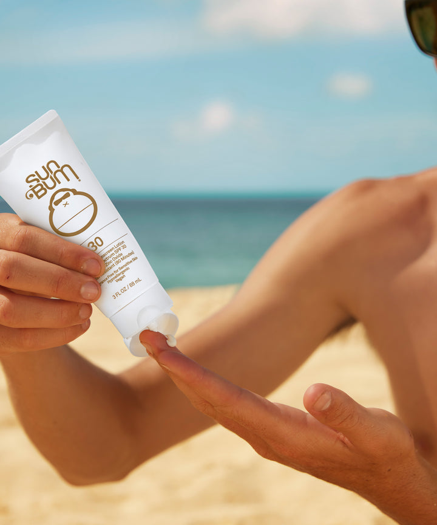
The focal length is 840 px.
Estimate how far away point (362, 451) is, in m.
0.471
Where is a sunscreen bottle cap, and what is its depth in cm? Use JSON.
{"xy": [146, 318], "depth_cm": 49.9}
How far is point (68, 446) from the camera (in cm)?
63.0
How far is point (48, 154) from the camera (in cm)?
48.8
